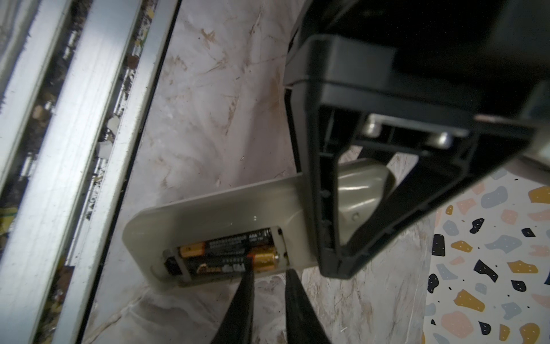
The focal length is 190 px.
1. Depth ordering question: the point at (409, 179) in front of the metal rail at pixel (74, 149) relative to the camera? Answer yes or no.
Yes.
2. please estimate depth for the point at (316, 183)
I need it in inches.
2.5 inches.
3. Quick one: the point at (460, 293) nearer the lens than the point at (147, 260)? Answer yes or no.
No.
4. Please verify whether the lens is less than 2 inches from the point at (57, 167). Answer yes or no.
No.
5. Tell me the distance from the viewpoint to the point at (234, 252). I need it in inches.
3.6 inches.
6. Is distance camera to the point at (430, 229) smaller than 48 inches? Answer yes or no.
Yes.
